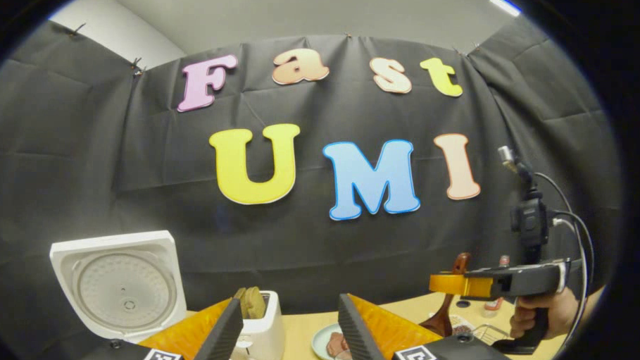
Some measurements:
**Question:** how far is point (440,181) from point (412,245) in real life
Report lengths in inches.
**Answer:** roughly 12.9 in

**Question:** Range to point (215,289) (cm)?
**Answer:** I'd estimate 75.5 cm.

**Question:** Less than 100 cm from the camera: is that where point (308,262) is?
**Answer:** Yes.

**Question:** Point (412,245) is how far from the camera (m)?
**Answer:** I'd estimate 0.834 m.

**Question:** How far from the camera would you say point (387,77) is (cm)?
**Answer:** The depth is 94.2 cm.

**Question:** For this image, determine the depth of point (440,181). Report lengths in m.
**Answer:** 0.874 m.

